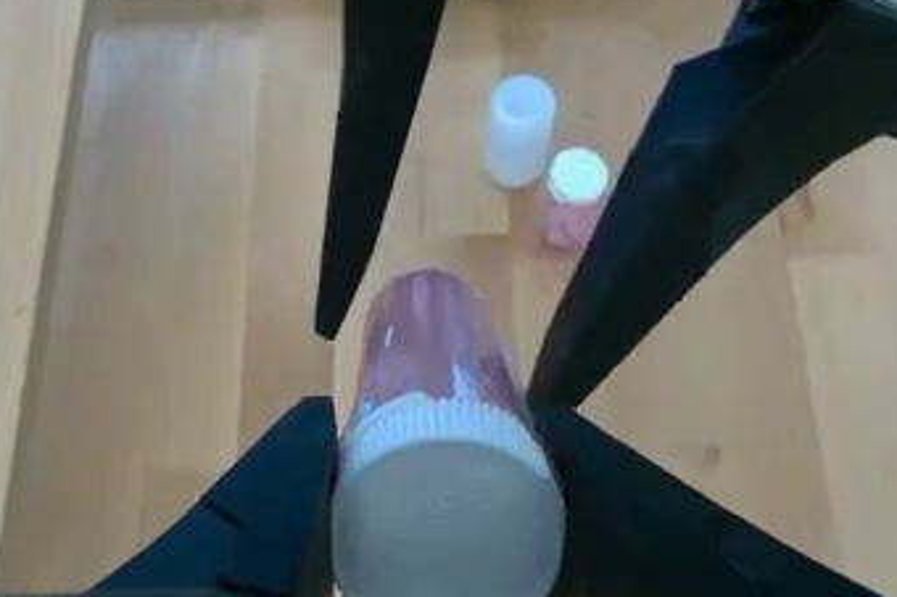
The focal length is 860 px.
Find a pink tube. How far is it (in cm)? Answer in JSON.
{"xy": [431, 357], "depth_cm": 10.7}
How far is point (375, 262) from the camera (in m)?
0.459
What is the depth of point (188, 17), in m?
0.528
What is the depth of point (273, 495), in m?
0.077
